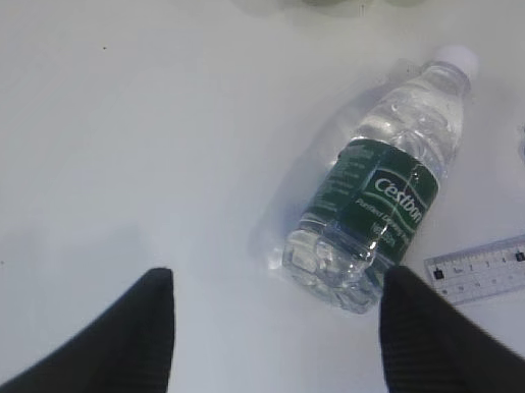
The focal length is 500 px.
- the bottle maximum length (meters): 0.180
- the bottle width estimate (meters): 0.056
